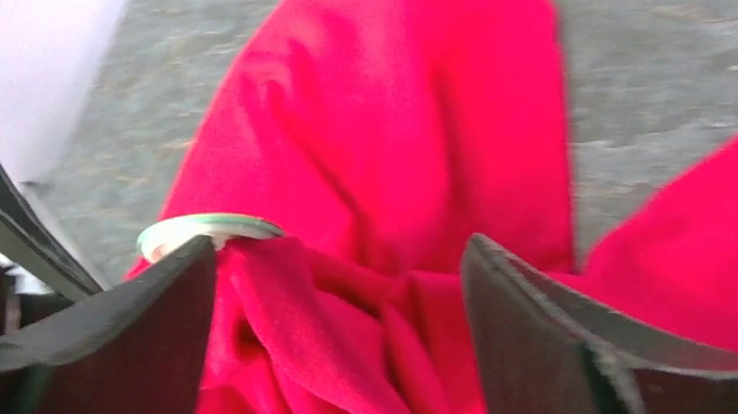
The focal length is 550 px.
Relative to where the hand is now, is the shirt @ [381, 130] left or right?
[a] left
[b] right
[b]
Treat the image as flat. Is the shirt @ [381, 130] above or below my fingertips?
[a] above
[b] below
[a]
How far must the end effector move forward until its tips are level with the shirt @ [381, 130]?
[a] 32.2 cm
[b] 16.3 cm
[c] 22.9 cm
[b]
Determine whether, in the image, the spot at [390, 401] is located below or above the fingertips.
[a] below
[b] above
[a]
